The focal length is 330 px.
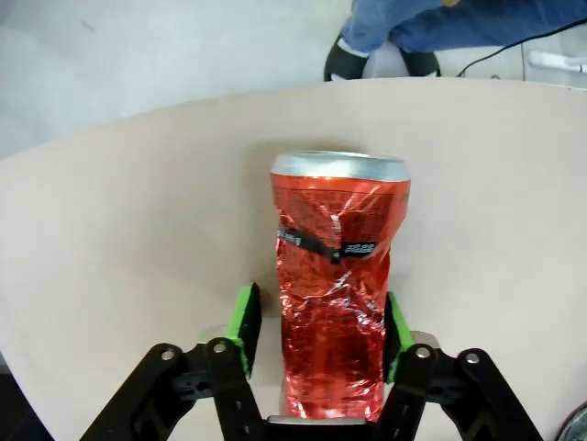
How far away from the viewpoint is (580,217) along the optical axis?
164 mm

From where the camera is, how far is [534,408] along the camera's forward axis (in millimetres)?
207

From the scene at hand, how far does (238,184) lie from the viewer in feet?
0.483

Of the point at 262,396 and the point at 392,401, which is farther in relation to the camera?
the point at 262,396

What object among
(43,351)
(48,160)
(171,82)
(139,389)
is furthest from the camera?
(171,82)

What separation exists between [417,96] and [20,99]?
1.370 meters

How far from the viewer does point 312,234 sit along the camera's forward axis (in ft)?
0.355

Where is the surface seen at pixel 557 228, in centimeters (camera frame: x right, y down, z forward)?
(16.7, 0.2, 16.4)

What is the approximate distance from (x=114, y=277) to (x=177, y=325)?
0.042 meters

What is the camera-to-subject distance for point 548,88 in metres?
0.142

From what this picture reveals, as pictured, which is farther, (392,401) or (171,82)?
(171,82)

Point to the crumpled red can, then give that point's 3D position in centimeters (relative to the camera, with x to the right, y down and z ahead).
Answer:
(335,276), at (1.4, 1.7, 11.0)

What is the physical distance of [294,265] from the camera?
11.2 centimetres

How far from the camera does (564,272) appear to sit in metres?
0.172

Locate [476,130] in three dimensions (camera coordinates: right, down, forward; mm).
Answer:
(93, -48, 146)

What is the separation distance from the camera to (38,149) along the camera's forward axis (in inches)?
5.32

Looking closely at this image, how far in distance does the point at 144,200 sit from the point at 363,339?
114mm

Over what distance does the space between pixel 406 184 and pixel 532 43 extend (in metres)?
1.399
